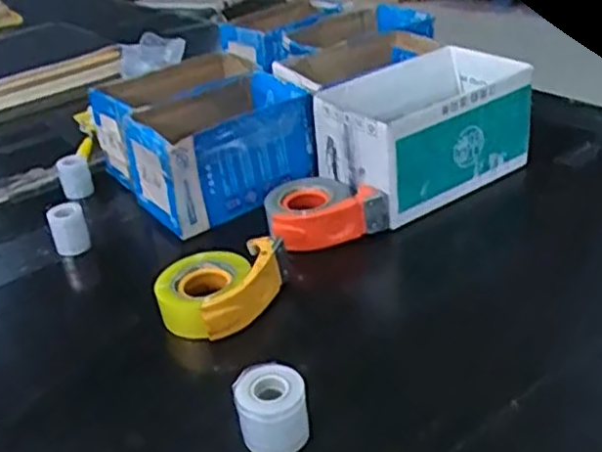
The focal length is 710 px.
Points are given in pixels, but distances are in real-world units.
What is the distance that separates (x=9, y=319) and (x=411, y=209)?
0.59 metres

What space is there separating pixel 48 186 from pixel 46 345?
0.39 m

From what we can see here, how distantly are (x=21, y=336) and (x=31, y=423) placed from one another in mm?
201

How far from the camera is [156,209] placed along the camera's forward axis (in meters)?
1.12

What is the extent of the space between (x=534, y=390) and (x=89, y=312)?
60.0cm

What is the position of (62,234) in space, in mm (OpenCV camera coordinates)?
(-353, 12, 1031)

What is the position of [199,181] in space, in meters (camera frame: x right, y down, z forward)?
(-0.149, -0.066, 1.043)

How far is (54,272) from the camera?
1057 mm

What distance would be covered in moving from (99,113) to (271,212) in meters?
0.37

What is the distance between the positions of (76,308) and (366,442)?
1.703ft

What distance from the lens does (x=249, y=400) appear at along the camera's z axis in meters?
0.69

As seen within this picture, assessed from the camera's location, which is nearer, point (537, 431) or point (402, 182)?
point (537, 431)

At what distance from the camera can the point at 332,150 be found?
1088 mm

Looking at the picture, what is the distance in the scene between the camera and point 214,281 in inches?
35.89

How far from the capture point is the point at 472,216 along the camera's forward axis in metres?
1.09

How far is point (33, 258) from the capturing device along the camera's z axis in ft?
3.50

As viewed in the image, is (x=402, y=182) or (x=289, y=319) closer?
(x=289, y=319)

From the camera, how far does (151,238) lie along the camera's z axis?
3.631ft

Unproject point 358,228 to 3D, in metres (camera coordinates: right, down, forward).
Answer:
(0.081, 0.003, 1.011)

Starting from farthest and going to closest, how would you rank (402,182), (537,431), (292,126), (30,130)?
1. (30,130)
2. (292,126)
3. (402,182)
4. (537,431)

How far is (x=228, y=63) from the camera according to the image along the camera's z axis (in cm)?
130.1

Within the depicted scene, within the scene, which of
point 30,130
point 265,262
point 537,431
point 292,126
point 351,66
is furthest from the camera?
point 30,130

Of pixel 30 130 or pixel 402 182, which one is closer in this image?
pixel 402 182
